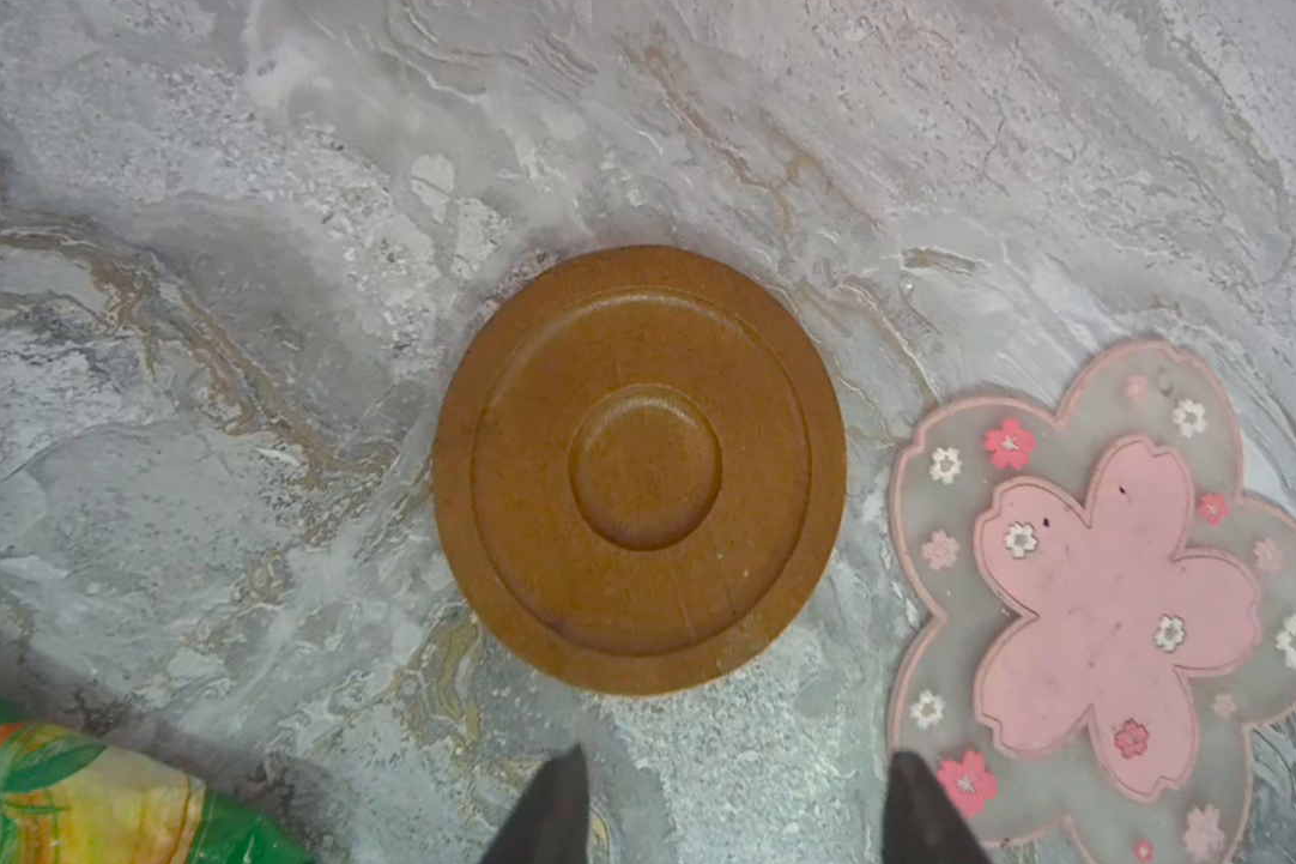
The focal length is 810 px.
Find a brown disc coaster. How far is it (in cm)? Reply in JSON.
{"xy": [637, 446], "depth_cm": 21.7}
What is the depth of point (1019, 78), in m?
0.257
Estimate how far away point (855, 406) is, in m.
0.237
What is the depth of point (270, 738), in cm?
19.9
